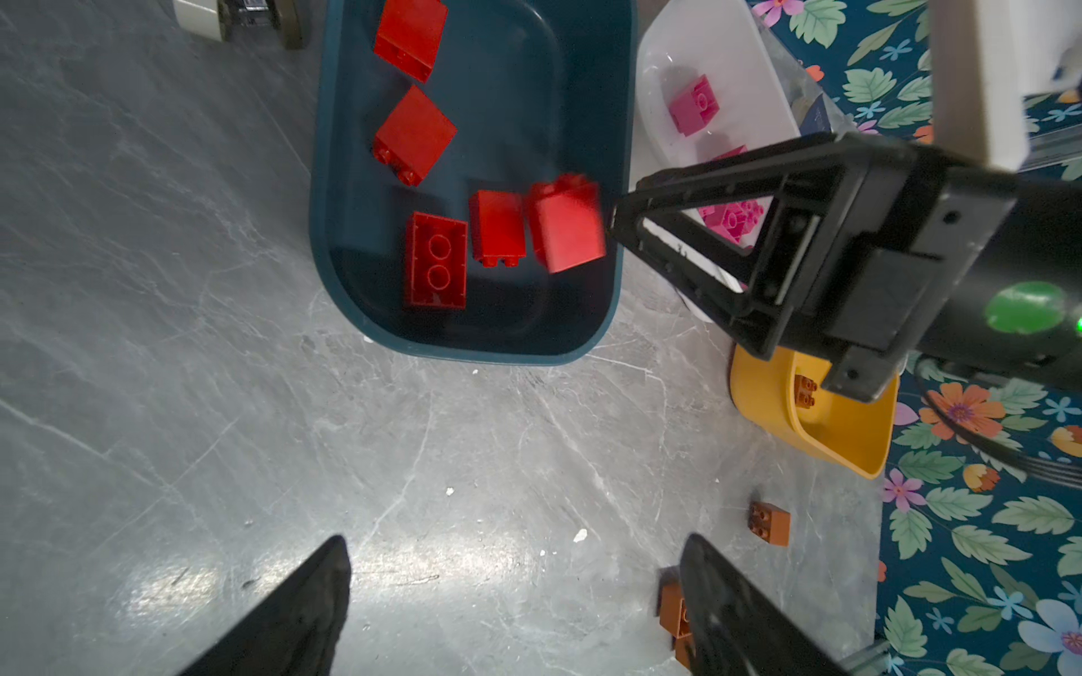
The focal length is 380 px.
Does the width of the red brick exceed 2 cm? Yep.
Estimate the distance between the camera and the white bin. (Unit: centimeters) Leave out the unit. 33
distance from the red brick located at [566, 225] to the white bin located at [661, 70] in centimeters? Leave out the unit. 23
